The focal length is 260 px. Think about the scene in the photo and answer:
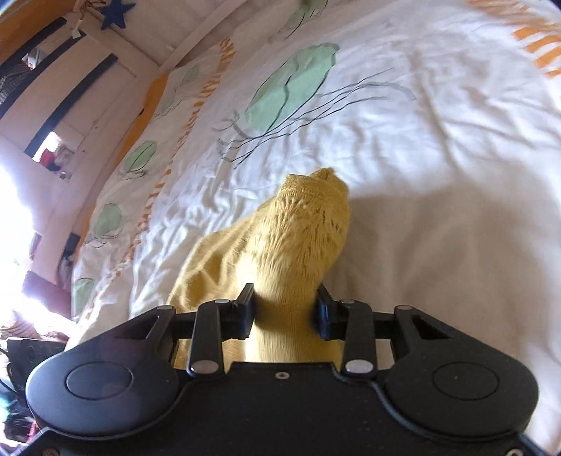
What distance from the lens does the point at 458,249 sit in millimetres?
132

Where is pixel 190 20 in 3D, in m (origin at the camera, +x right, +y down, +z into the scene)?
(-0.447, -1.001, 0.880)

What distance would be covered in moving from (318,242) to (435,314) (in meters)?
0.08

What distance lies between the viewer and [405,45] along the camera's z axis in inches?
9.83

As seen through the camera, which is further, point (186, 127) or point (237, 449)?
point (186, 127)

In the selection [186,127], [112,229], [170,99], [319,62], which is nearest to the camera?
[319,62]

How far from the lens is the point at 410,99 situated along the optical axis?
0.21m

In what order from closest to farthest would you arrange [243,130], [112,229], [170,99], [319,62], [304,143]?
[304,143] < [319,62] < [243,130] < [112,229] < [170,99]

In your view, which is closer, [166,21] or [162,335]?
[162,335]

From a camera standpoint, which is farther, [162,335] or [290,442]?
[162,335]

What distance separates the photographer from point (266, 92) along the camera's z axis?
1.518 feet

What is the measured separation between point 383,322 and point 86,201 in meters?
1.10

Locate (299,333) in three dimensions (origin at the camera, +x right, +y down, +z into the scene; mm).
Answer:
(7, 45, 108)

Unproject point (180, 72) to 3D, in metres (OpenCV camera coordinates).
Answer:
(-0.497, -0.760, 1.018)

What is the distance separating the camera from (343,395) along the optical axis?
0.05 m

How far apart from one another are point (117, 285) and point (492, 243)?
56.0cm

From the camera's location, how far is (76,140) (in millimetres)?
805

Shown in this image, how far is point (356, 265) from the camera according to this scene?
172mm

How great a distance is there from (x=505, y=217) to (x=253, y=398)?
0.539 feet

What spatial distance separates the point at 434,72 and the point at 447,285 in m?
0.22

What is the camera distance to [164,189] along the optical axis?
0.56 m

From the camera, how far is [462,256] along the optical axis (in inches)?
5.05

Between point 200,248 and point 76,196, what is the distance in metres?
0.89
